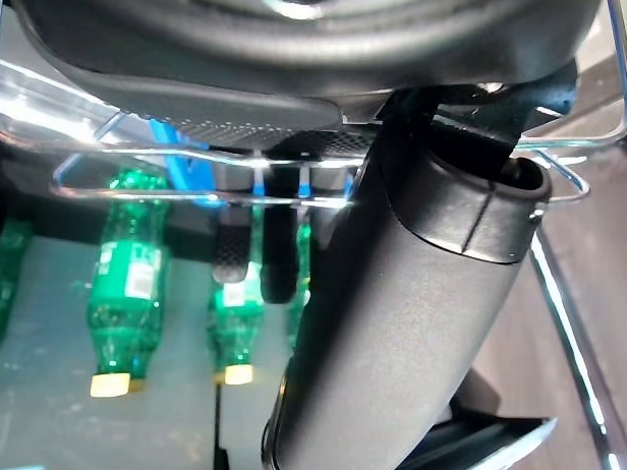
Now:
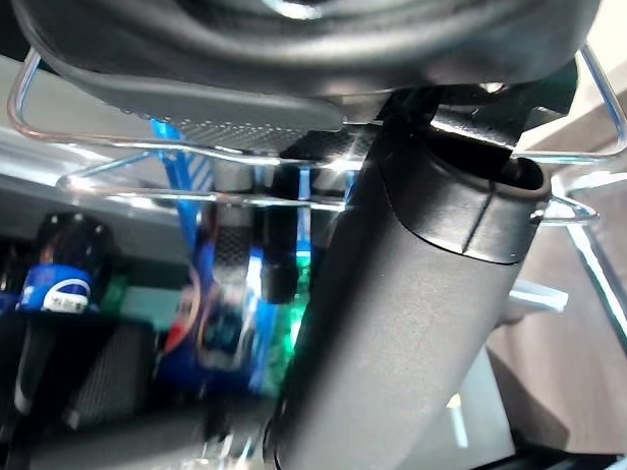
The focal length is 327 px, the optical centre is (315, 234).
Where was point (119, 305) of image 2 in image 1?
[25, 256]
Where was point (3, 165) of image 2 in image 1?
out of view
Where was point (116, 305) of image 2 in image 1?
[20, 255]
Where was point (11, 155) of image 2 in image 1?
out of view
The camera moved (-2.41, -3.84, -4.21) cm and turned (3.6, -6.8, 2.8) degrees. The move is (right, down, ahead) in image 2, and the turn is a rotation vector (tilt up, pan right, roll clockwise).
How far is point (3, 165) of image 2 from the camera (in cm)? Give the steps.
In image 1: out of view, so can't triangulate
Estimated depth ≈ 30.7 cm
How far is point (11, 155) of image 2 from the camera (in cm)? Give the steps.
In image 1: out of view, so can't triangulate
Estimated depth ≈ 30.8 cm
